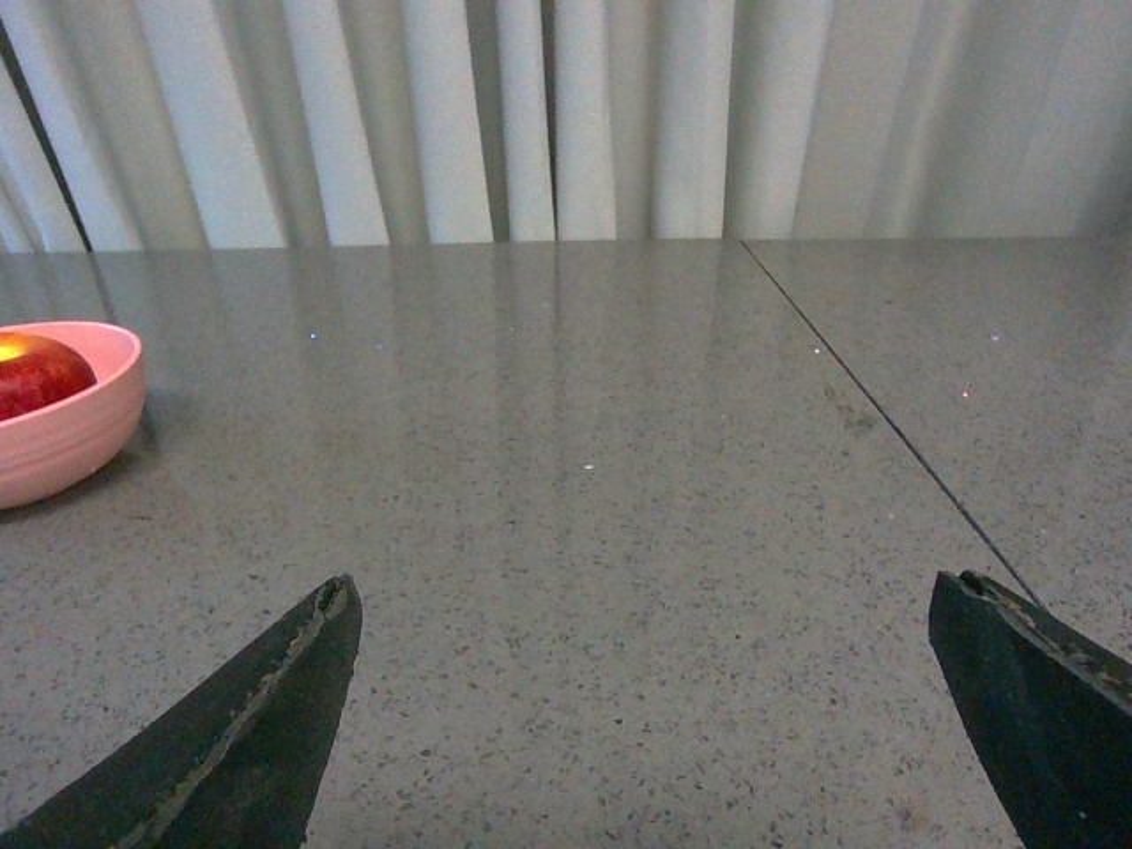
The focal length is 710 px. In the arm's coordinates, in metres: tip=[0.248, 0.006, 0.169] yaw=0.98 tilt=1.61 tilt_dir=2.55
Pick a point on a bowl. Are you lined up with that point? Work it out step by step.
Bowl: at (64, 441)
Where the gripper would land if lowered straight down: below the picture
Error right in the picture: about -0.237 m
Error up in the picture: about 0.197 m
Picture right, in the arm's axes = (cos(yaw), sin(yaw)) = (cos(0.98), sin(0.98)) = (0.557, 0.830)
Picture up, in the arm's axes = (-sin(yaw), cos(yaw)) = (-0.830, 0.557)
Move = error right * picture right + error up * picture up = -0.237 * (0.557, 0.830) + 0.197 * (-0.830, 0.557) = (-0.296, -0.087) m
Target = tip + move = (0.248, 0.006) + (-0.296, -0.087) = (-0.048, -0.081) m
Distance to move = sqrt((-0.296)^2 + (-0.087)^2) = 0.309 m
Lined up (within 0.02 m)? 0.309 >= 0.02, so no
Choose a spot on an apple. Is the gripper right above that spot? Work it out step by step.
Apple: at (45, 370)
Where the gripper would land if lowered straight down: below the picture
Error right in the picture: about -0.261 m
Error up in the picture: about 0.232 m
Picture right, in the arm's axes = (cos(yaw), sin(yaw)) = (cos(0.98), sin(0.98)) = (0.557, 0.830)
Picture up, in the arm's axes = (-sin(yaw), cos(yaw)) = (-0.830, 0.557)
Move = error right * picture right + error up * picture up = -0.261 * (0.557, 0.830) + 0.232 * (-0.830, 0.557) = (-0.338, -0.087) m
Target = tip + move = (0.248, 0.006) + (-0.338, -0.087) = (-0.090, -0.081) m
Distance to move = sqrt((-0.338)^2 + (-0.087)^2) = 0.349 m
Lined up (within 0.02 m)? 0.349 >= 0.02, so no
